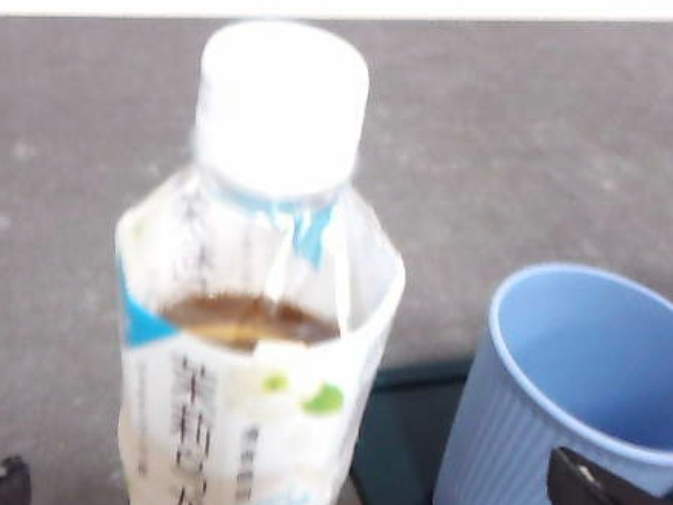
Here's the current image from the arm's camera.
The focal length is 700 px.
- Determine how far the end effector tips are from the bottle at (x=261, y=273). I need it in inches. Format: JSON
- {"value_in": 1.5}
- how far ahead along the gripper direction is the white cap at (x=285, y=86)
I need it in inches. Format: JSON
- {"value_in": 0.9}
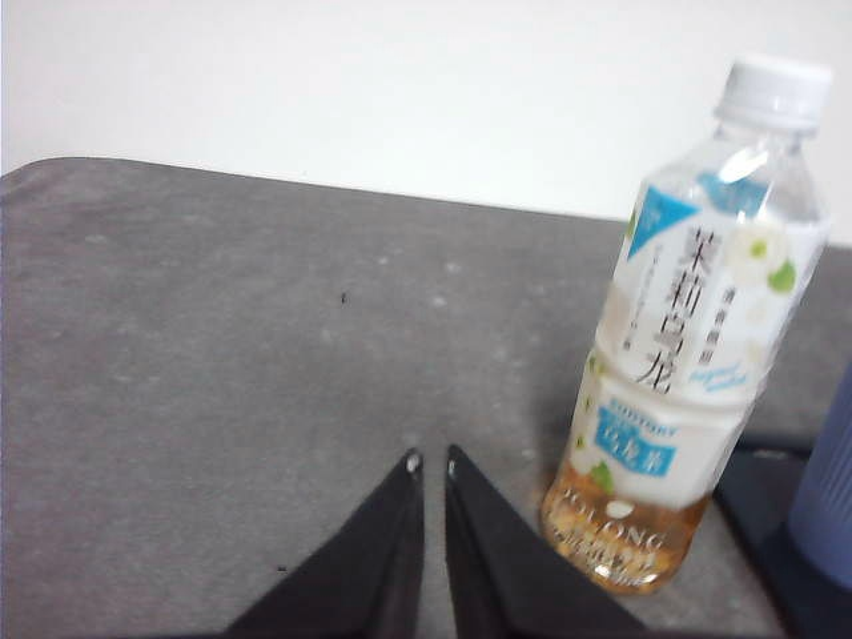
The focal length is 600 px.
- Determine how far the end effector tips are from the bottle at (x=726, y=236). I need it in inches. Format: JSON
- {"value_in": 5.0}
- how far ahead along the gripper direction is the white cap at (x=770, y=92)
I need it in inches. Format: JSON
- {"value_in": 3.8}
